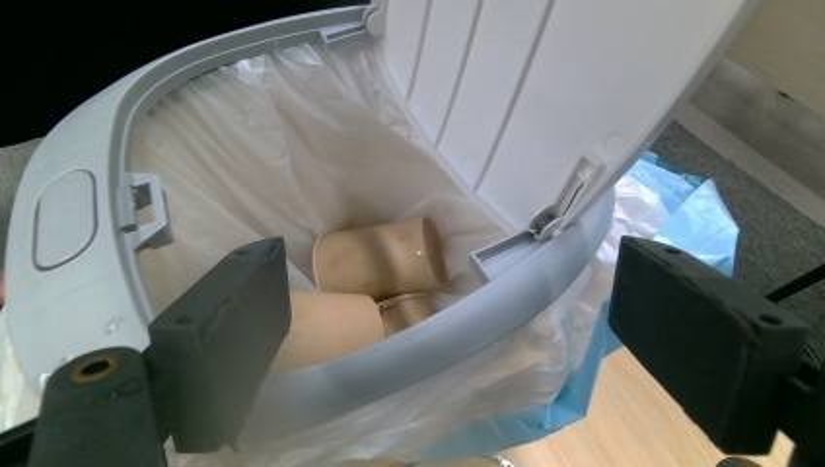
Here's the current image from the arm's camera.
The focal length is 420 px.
### If someone wrongly assumed the lid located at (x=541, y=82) and the cup were equally far from the camera, would they underestimate or overestimate how big the lid is compared with the cup?
overestimate

### Where should a highlight box go to cover the lid, left or right?
right

### To get the lid sharp after focusing on the cup, would the focus have to move closer in?
yes

### Which way, right or left, should the view swing so the shot moves off the lid and onto the cup?
left

